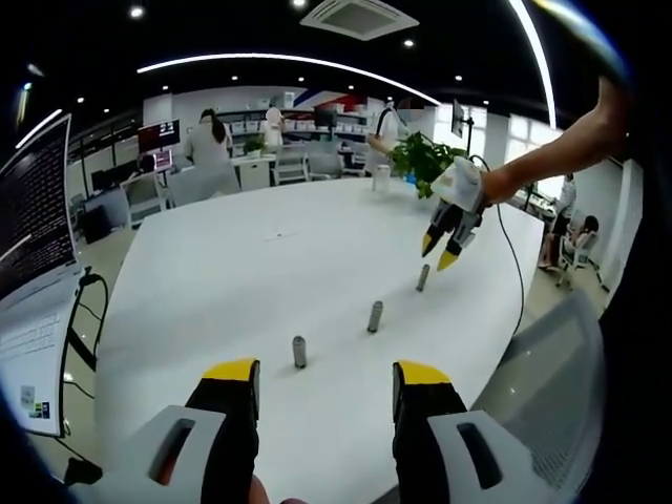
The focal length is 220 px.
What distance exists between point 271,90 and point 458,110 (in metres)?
4.962

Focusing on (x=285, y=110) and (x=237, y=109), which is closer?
(x=237, y=109)

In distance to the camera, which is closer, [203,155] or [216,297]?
[216,297]

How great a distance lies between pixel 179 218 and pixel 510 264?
4.022ft

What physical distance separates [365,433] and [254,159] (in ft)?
11.222

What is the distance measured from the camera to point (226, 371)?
0.274ft

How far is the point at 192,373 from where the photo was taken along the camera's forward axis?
240 mm

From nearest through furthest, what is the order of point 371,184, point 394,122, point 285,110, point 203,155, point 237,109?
point 371,184 → point 394,122 → point 203,155 → point 237,109 → point 285,110

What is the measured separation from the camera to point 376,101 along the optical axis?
533.0 centimetres

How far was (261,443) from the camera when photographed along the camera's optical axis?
0.579 feet

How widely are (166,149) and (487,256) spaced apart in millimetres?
3625

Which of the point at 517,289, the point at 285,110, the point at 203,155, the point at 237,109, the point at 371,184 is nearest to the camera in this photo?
the point at 517,289

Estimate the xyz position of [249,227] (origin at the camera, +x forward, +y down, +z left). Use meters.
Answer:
(0.662, -0.109, 0.254)

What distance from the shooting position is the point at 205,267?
1.520ft

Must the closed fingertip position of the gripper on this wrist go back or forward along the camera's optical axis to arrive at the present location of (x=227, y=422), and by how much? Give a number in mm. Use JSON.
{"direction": "back", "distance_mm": 64}

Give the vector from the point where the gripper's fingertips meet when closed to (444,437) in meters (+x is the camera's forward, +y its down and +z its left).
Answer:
(-0.069, -0.003, -0.033)

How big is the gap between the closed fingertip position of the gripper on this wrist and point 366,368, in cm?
18.8

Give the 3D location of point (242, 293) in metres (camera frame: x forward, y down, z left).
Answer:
(0.396, 0.060, 0.167)

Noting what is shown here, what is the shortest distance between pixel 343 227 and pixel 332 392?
517 millimetres

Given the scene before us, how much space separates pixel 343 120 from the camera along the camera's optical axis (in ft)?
17.283

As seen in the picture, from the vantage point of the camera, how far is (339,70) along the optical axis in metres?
4.123

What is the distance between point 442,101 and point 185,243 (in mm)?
6800

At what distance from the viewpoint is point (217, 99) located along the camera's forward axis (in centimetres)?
386.2

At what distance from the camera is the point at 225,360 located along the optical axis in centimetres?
26.9

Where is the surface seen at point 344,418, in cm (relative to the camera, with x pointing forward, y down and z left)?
(21.2, 18.2, -1.7)

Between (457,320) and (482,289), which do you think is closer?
(457,320)

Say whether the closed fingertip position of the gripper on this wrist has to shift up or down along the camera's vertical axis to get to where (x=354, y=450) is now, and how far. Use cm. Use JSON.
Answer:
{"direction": "down", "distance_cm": 14.7}
